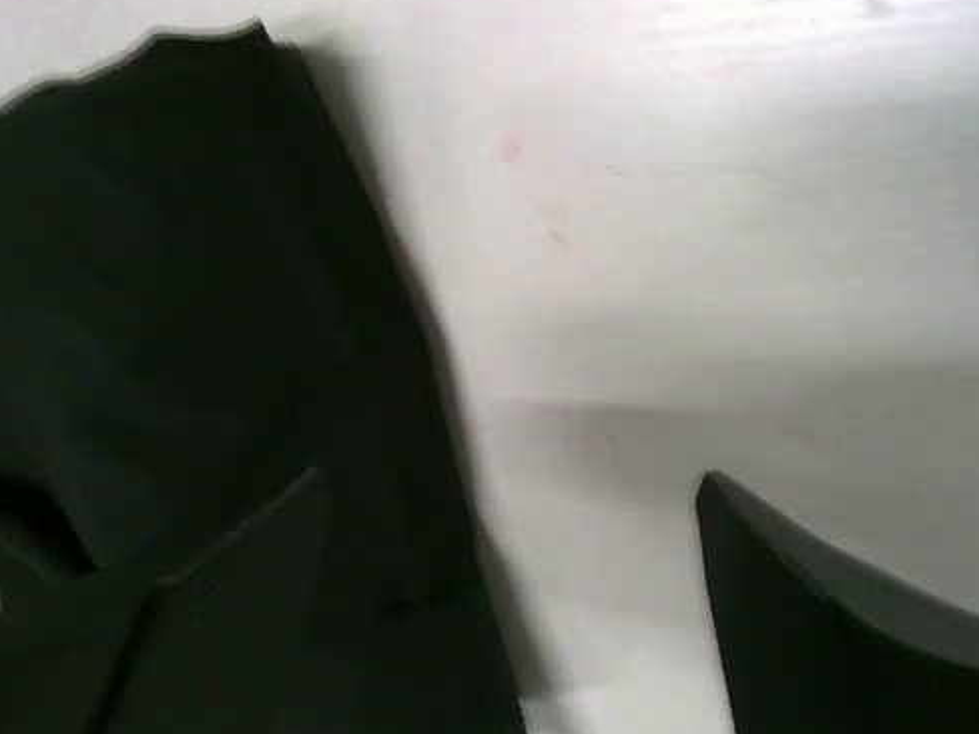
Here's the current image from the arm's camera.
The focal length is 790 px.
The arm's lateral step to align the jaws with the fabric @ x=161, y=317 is 8.1 centimeters left.
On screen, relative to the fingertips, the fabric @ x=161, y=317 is higher.
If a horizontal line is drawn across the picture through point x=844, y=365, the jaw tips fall below it.
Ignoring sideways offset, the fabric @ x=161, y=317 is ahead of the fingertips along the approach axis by 4.5 centimeters.
